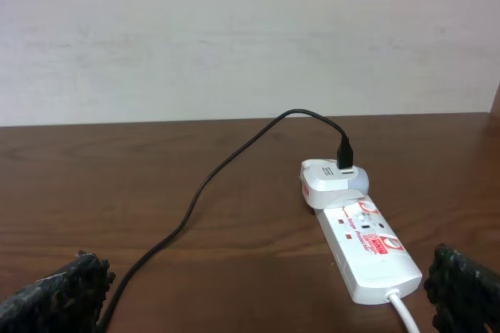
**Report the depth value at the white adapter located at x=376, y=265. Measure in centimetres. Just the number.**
28.8

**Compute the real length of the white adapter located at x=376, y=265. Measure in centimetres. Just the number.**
15.4

